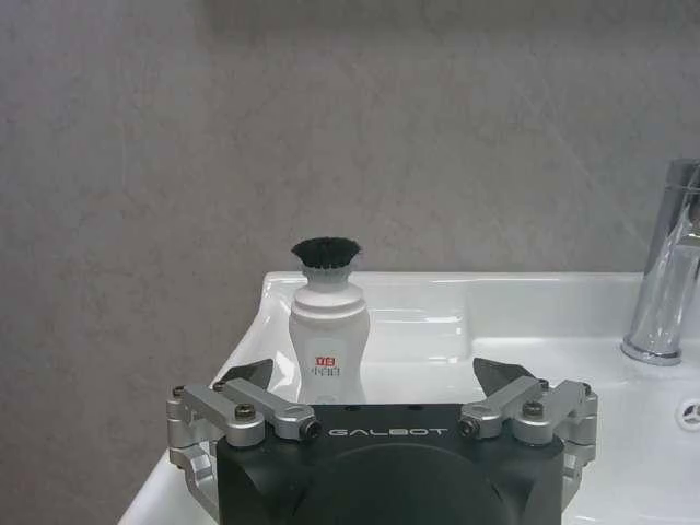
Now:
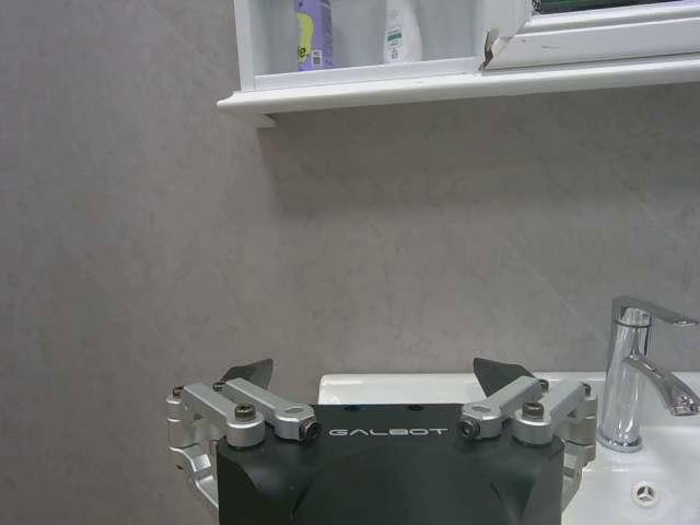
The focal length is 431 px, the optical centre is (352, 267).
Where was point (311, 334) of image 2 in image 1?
[252, 215]
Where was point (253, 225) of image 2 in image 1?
[171, 52]
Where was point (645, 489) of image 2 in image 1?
[694, 408]
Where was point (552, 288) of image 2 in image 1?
[578, 159]
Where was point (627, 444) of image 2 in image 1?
[667, 356]
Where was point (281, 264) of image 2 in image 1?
[212, 112]
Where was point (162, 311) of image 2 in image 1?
[39, 179]
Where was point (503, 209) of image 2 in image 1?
[524, 43]
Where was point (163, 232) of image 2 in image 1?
[34, 57]
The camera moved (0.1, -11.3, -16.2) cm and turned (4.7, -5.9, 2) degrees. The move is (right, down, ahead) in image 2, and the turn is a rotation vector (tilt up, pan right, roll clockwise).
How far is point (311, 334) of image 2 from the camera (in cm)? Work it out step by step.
Match in image 1: (252, 215)
Lens distortion: small
With the camera's turn undone = (252, 215) rotated by (-4.7, 5.9, -2) degrees = (297, 254)
Shift in y = 254 - 334 = -80 px
Pixels from centre = 254 - 267 = -13 px
Depth = (focal length * move down - pixels from centre * move ahead) / shift = (431 * (-11.3) - (-13) * (-16.2)) / (-80) = (-4870.3 - 210.6) / (-80) = -5080.9 / (-80) = 63.5 cm
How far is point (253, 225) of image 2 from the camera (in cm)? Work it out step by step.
Match in image 1: (171, 52)
Lens distortion: small
With the camera's turn undone = (171, 52) rotated by (-4.7, 5.9, -2) degrees = (220, 107)
Shift in y = 107 - 225 = -118 px
Pixels from centre = 107 - 267 = -160 px
Depth = (focal length * move down - pixels from centre * move ahead) / shift = (431 * (-11.3) - (-160) * (-16.2)) / (-118) = (-4870.3 - 2592) / (-118) = -7462.3 / (-118) = 63.2 cm
